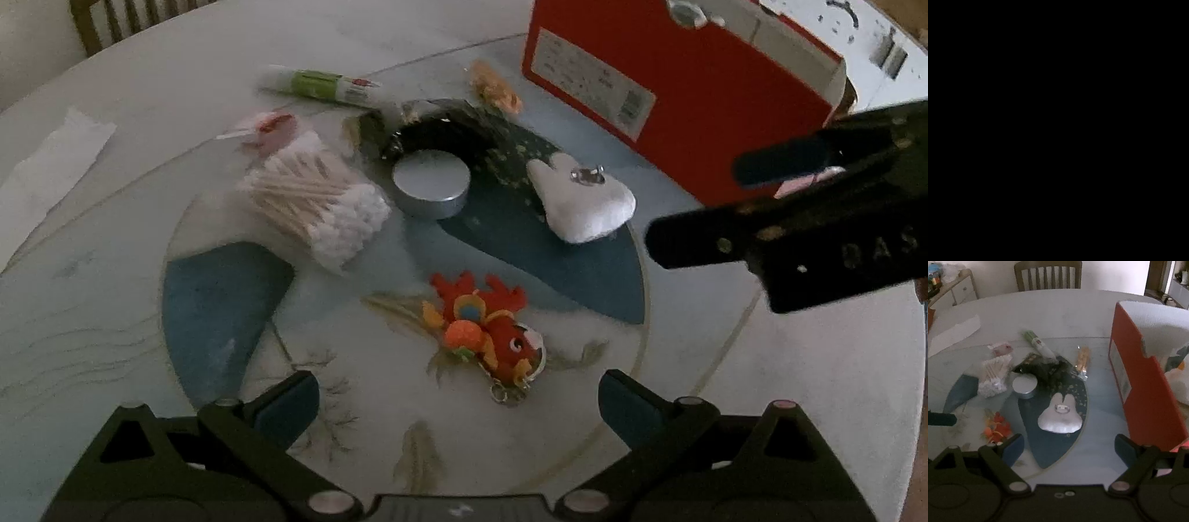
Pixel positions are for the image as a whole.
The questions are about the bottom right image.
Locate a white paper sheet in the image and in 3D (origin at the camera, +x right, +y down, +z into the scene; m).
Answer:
(955, 335), at (-0.284, -0.155, 0.396)

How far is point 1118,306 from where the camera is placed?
212mm

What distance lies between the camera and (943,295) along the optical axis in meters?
0.686

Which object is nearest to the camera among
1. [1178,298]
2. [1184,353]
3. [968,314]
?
[1184,353]

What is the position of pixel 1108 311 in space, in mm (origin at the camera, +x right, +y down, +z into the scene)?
(130, -213, 409)

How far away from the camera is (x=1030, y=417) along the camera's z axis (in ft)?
0.778

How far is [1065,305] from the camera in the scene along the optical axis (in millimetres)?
431

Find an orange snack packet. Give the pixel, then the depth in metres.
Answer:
(1083, 359), 0.278 metres

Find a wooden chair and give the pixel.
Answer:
(1048, 262)

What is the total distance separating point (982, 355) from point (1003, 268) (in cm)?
103.6

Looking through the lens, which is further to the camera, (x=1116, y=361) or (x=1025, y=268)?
(x=1025, y=268)

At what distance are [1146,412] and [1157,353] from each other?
18.8 cm

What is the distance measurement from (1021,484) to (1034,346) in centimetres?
28.4

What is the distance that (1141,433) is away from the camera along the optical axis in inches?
6.71

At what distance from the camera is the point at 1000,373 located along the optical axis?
0.871 ft

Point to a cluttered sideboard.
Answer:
(934, 288)

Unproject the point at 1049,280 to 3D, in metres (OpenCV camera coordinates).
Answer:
(-0.076, -0.779, 1.038)

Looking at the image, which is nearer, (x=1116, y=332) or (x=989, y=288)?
(x=1116, y=332)

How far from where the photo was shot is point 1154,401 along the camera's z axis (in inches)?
5.64

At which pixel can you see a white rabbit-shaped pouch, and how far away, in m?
(1060, 416), 0.207 m

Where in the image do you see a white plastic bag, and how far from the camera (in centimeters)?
(1188, 374), 17.1 centimeters

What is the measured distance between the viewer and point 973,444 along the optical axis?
21.6cm

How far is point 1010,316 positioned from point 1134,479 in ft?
1.493
